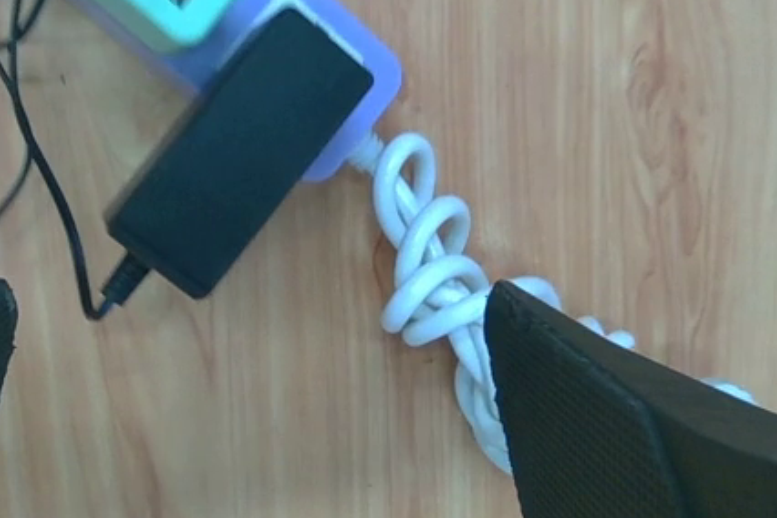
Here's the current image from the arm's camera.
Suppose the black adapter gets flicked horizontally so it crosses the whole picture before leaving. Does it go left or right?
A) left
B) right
B) right

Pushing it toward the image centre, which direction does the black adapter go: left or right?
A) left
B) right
B) right

